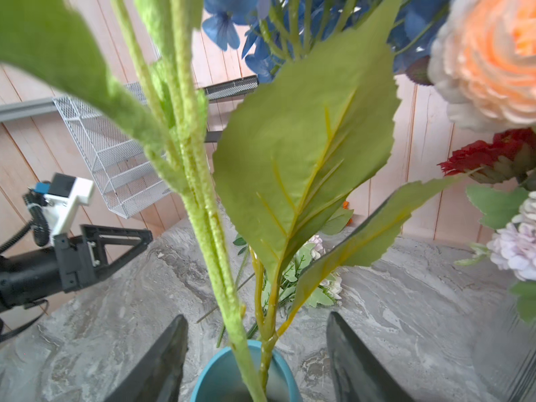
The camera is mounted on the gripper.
Seen from the camera, does reaching the blue vase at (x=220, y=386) from its left put the hand between the red bloom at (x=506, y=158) and the blue vase?
Answer:
no
Would a gripper entering from the left border of the photo reach the red bloom sooner than one entering from the right border?
Answer:
no
A caption banner slides in from one edge of the photo. From which edge, top or bottom, must it come to cover the red bloom before the blue vase?
Answer:
top
Suppose the image is mirrored top-to-bottom; is the red bloom then positioned higher in it than the blue vase?
Answer:
no
